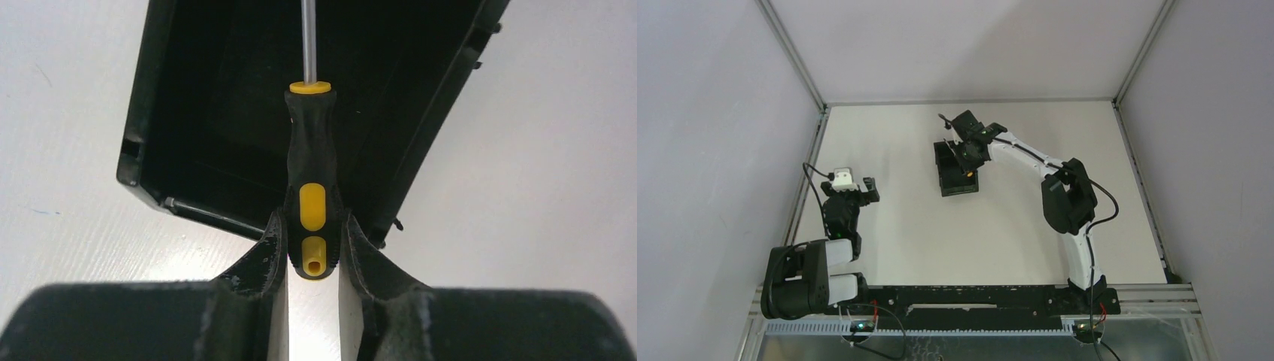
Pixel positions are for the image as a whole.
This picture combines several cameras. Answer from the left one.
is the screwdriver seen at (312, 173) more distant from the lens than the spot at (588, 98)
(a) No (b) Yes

(a)

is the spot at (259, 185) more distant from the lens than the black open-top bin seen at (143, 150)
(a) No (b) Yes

(b)

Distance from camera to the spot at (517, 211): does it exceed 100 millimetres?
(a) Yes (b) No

(a)

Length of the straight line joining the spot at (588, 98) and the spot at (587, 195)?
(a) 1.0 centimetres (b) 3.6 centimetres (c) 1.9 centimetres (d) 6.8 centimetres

(d)

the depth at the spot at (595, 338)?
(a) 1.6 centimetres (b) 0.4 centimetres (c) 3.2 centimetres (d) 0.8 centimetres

(c)

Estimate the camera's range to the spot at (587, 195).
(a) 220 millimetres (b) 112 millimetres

(a)

